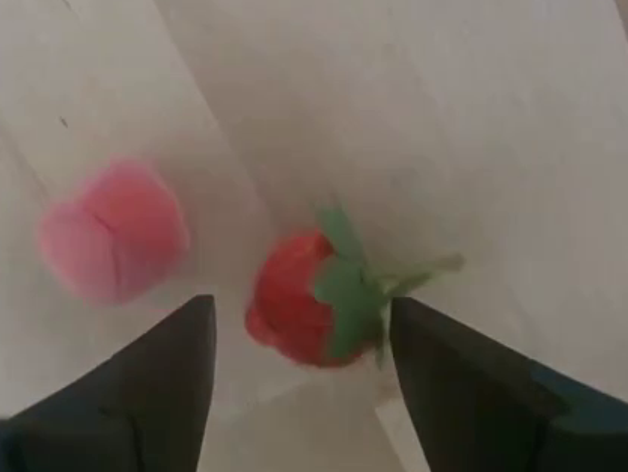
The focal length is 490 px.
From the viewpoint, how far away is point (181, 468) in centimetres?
7.4

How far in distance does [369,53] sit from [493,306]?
0.073 meters

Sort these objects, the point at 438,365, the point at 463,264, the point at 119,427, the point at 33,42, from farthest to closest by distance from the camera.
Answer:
the point at 463,264 > the point at 33,42 > the point at 438,365 > the point at 119,427

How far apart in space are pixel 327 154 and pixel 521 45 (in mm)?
52

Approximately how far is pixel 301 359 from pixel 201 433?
2.9cm

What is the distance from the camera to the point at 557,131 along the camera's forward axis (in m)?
0.125

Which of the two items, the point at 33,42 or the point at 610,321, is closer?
the point at 33,42

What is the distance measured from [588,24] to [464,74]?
0.030m

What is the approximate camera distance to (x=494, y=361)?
2.97 inches

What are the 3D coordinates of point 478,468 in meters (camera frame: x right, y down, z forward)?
(0.024, 0.035, 0.075)

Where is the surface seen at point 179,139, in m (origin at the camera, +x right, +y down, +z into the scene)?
(-0.033, -0.024, 0.117)

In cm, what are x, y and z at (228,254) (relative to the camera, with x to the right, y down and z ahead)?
(-2.3, 0.5, 12.5)

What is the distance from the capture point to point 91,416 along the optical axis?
54 millimetres

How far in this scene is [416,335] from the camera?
0.308ft

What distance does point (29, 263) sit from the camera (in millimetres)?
121

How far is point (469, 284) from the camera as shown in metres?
0.132

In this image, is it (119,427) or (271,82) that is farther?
(271,82)

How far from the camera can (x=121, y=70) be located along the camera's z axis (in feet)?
0.369

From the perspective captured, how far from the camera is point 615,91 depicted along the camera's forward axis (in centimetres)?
12.4

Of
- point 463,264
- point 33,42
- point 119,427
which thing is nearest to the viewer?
point 119,427

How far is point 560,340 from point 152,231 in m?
0.111

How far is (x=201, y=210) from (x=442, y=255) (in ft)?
0.207

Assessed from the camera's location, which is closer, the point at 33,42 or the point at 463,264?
the point at 33,42
